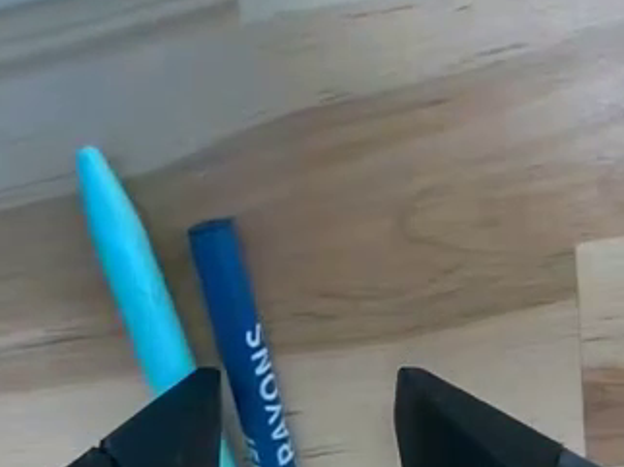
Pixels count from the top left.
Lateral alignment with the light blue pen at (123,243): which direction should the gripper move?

Left.

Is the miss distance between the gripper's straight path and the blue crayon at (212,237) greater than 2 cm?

Yes.

